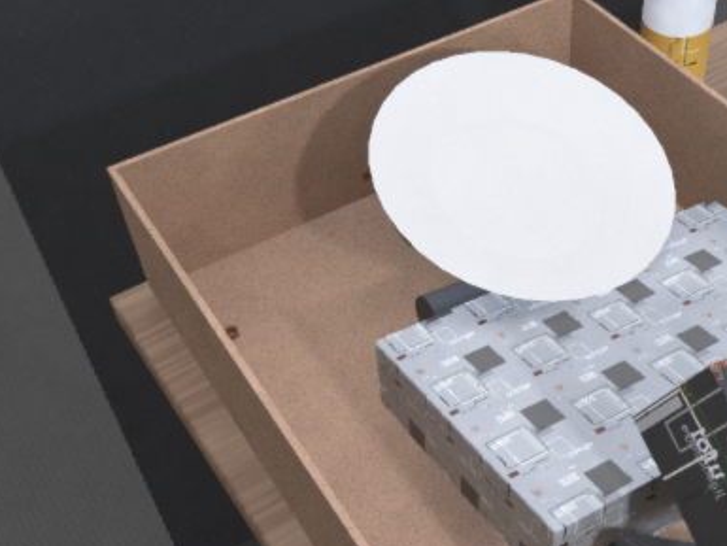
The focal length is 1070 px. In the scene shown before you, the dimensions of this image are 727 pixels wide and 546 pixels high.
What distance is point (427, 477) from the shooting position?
0.701 m

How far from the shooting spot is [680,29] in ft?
2.759

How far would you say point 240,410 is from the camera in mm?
703

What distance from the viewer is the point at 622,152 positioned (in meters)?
0.769

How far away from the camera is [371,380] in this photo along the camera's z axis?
76.4 centimetres

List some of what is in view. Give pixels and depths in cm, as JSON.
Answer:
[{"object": "plate", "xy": [522, 176], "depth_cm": 75.5}]
